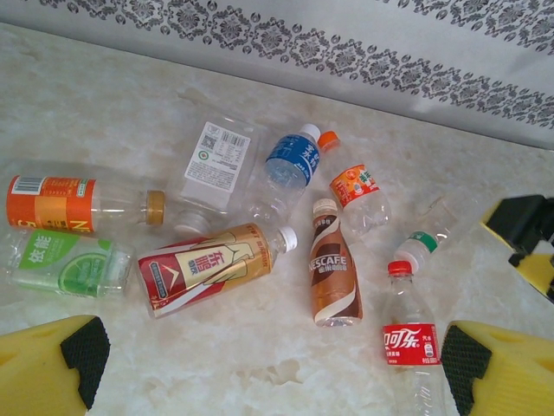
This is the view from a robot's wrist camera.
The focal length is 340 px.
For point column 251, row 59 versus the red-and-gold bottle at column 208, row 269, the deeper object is point column 251, row 59.
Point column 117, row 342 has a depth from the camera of 0.359 m.
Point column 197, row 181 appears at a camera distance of 0.400 m.
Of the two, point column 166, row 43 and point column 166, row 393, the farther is point column 166, row 43.
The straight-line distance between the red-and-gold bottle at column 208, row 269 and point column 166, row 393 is 0.139 m.
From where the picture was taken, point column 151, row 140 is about 0.459 m away.
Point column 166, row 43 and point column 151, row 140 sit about 0.161 m from each other.
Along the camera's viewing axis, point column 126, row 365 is 0.354 m out.
